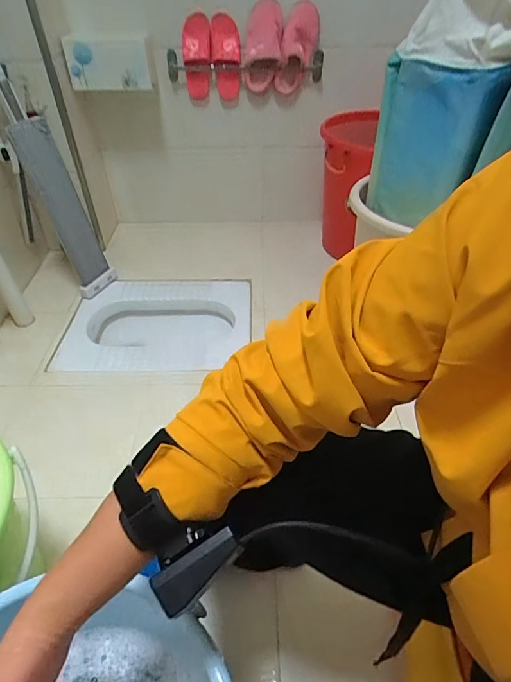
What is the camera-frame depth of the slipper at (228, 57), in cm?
123.3
